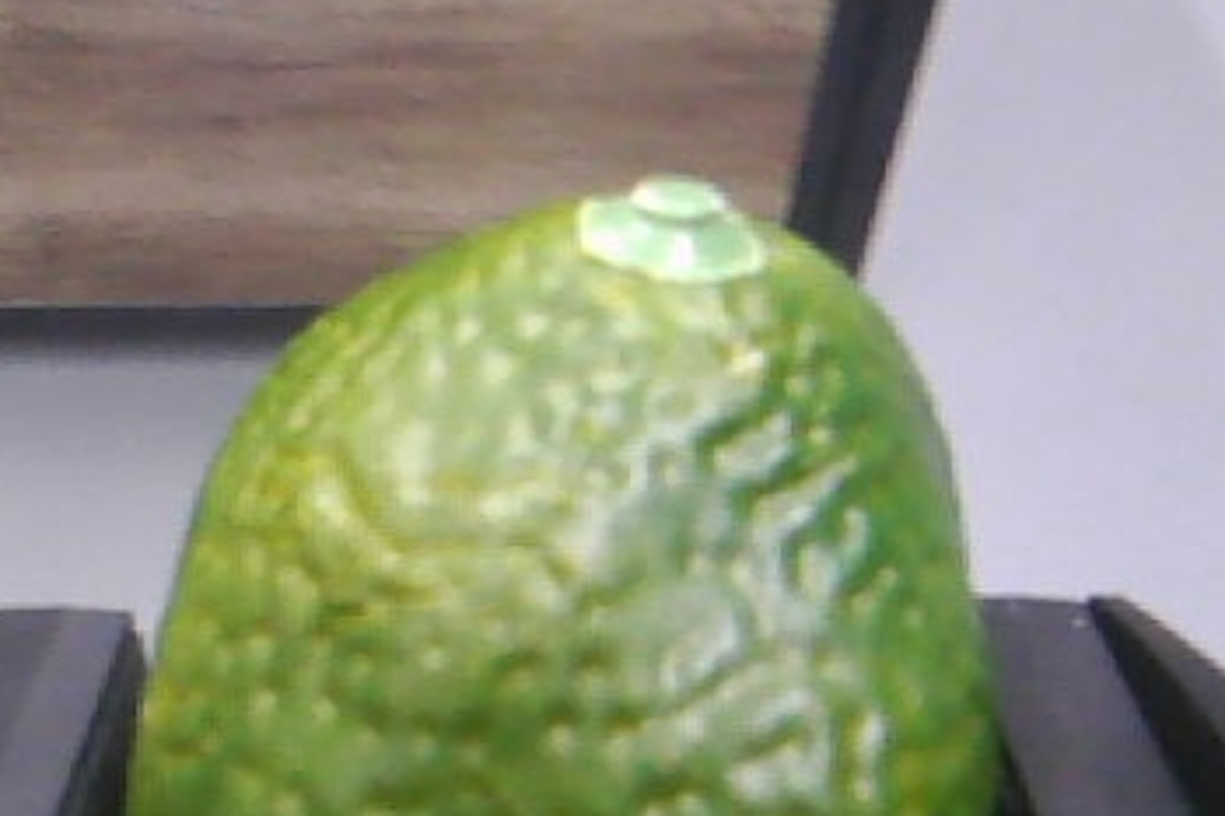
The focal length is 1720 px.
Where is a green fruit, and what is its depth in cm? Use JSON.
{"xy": [561, 768], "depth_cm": 9.7}
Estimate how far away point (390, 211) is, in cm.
129.8
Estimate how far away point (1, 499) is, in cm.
140.0
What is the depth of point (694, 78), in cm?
121.0
